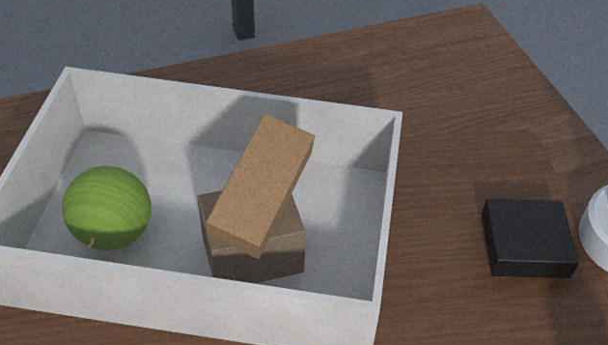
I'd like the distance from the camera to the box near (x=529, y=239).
The box near (x=529, y=239) lies at roughly 24.0 inches from the camera.
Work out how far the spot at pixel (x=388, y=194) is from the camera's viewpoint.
Seen from the camera, the spot at pixel (x=388, y=194) lies at a depth of 22.5 inches.
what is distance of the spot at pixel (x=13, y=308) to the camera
The spot at pixel (x=13, y=308) lies at roughly 23.0 inches from the camera.
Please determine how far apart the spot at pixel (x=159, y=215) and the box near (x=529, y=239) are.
The Euclidean distance from the spot at pixel (x=159, y=215) to the box near (x=529, y=239) measures 12.4 inches.
